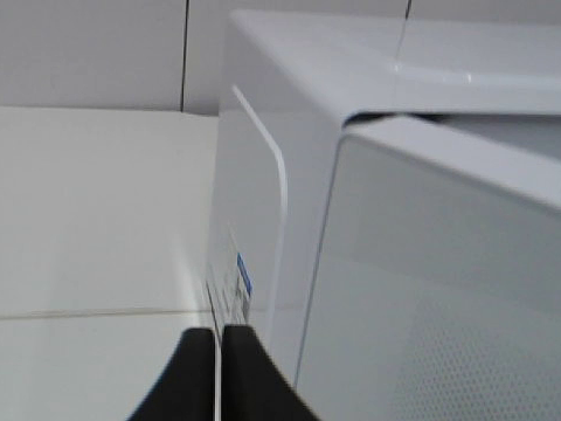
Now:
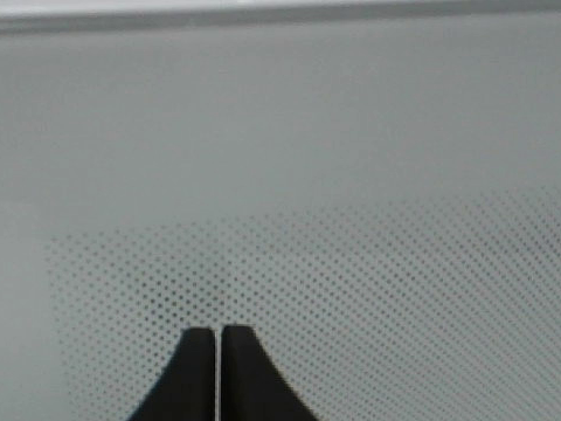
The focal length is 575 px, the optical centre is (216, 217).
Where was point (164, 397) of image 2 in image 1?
on the gripper
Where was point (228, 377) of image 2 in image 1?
on the gripper
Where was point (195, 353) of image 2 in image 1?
on the gripper
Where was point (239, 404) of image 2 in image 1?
on the gripper
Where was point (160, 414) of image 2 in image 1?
on the gripper
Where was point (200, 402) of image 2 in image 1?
on the gripper
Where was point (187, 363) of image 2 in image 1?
on the gripper
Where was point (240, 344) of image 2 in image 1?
on the gripper
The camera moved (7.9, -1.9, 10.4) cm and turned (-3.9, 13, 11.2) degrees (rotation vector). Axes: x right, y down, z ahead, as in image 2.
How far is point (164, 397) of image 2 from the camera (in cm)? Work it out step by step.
Match in image 1: it moves with the camera, so can't triangulate
Depth ≈ 8.9 cm
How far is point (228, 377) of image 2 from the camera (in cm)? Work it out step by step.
Match in image 1: it moves with the camera, so can't triangulate
Depth ≈ 9.8 cm
